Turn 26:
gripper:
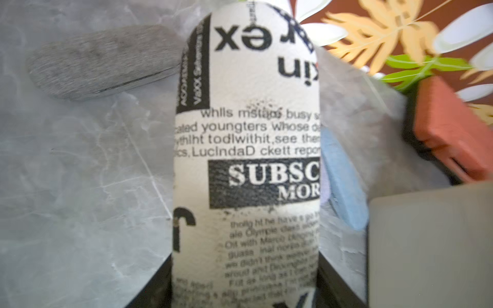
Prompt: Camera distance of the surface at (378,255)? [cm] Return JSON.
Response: {"estimate_cm": 26.6}

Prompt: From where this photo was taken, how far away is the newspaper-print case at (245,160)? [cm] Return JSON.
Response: {"estimate_cm": 5.9}

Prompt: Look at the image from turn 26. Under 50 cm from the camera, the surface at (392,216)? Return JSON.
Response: {"estimate": true}

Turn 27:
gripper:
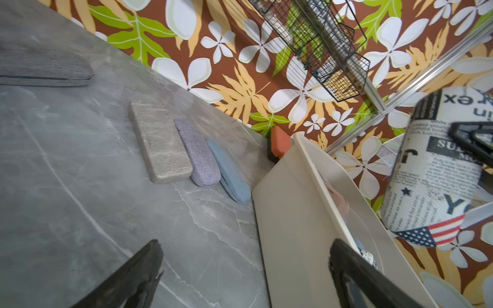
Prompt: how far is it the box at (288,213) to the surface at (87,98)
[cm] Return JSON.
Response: {"estimate_cm": 39.6}

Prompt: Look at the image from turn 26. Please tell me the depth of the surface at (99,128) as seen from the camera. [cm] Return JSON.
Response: {"estimate_cm": 20.4}

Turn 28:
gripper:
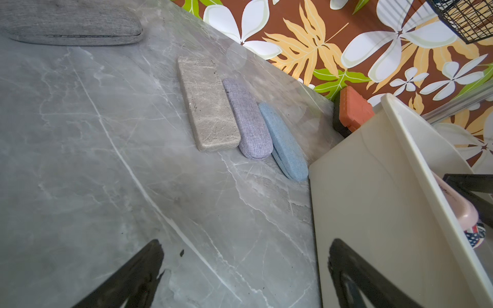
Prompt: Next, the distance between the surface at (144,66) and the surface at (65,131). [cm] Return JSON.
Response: {"estimate_cm": 14.8}

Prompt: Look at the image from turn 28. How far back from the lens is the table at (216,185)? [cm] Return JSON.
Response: {"estimate_cm": 24.8}

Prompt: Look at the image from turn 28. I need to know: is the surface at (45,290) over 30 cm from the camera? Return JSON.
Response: {"estimate": false}

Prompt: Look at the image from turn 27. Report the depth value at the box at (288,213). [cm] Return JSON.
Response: {"estimate_cm": 30.5}

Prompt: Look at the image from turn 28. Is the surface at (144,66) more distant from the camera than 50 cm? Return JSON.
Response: {"estimate": false}

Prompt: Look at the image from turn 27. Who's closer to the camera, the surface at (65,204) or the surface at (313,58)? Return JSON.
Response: {"estimate": "surface at (65,204)"}

